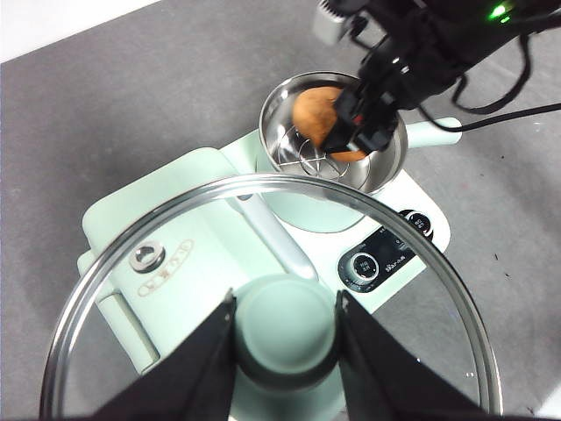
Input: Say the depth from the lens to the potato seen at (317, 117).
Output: 416 millimetres
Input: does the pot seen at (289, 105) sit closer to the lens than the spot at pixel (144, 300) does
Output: No
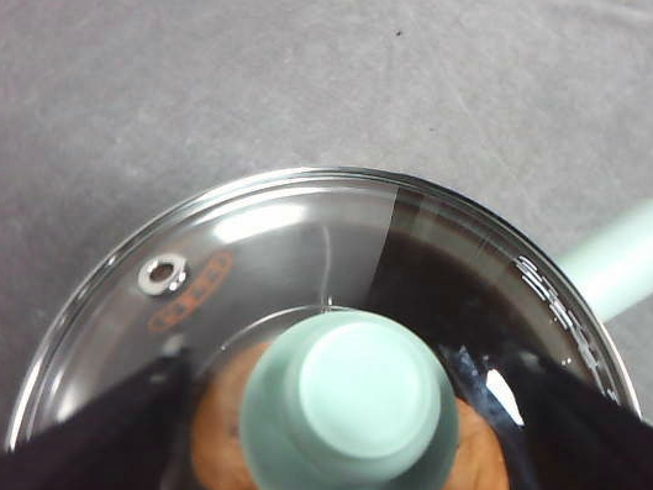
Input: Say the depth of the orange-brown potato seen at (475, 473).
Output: 149 millimetres
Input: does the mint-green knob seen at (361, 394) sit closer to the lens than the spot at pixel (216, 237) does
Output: Yes
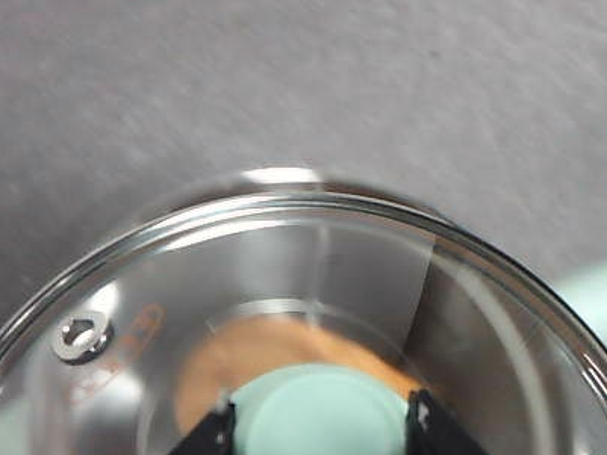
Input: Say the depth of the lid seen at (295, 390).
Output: 110 millimetres
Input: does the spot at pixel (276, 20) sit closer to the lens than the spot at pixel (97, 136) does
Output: No
